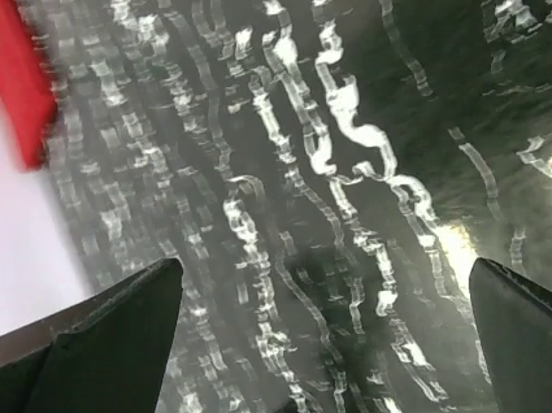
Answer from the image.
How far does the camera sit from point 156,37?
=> 465 millimetres
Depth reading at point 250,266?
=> 447 millimetres
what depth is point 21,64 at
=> 751 millimetres
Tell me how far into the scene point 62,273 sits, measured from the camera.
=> 907 millimetres
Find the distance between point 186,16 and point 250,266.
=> 214 millimetres
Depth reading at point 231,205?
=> 442 millimetres
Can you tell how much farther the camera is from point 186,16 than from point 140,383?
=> 295 millimetres
